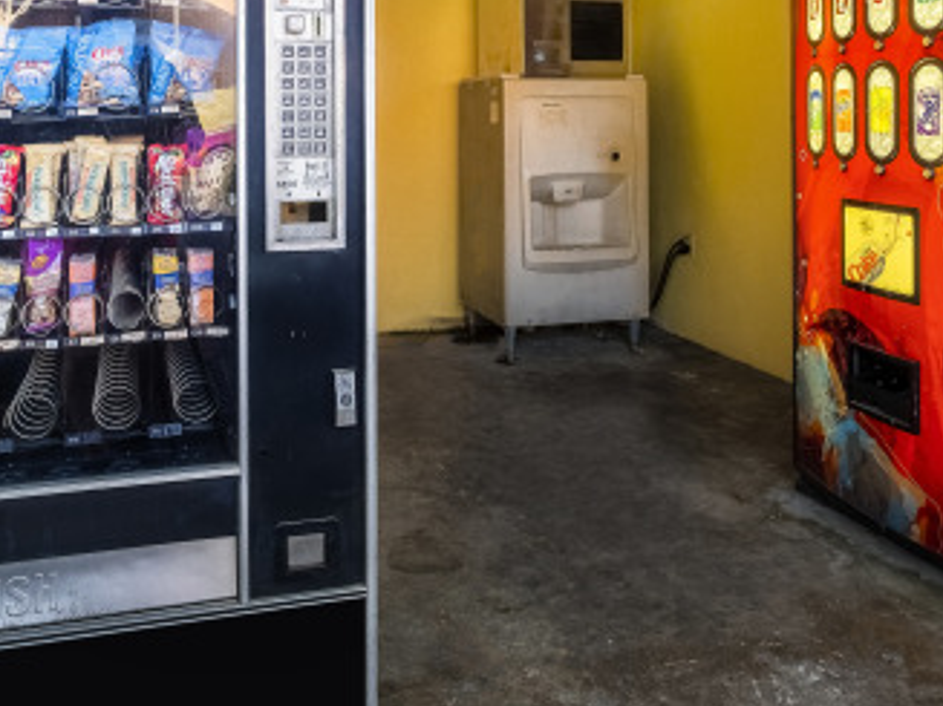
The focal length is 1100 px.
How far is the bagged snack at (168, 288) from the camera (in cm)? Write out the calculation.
Edge pixels: (162, 246), (167, 330)
Physical size ~ 15.5 cm
Size in pixels = sqrt((167 - 162)**2 + (330 - 246)**2) = 84 px
Distance = focal length * physical size / size in pixels = 1100 * 15.5 / 84 = 203.0 cm
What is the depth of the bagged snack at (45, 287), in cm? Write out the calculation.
Edge pixels: (44, 237), (40, 337)
Physical size ~ 18.2 cm
Size in pixels = sqrt((44 - 40)**2 + (337 - 237)**2) = 100 px
Distance = focal length * physical size / size in pixels = 1100 * 18.2 / 100 = 200.2 cm
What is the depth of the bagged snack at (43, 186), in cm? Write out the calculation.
Edge pixels: (45, 142), (41, 228)
Physical size ~ 15.6 cm
Size in pixels = sqrt((45 - 41)**2 + (228 - 142)**2) = 86 px
Distance = focal length * physical size / size in pixels = 1100 * 15.6 / 86 = 199.5 cm
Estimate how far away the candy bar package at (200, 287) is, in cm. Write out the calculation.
Edge pixels: (199, 247), (202, 326)
Physical size ~ 14.8 cm
Size in pixels = sqrt((202 - 199)**2 + (326 - 247)**2) = 79 px
Distance = focal length * physical size / size in pixels = 1100 * 14.8 / 79 = 206.1 cm
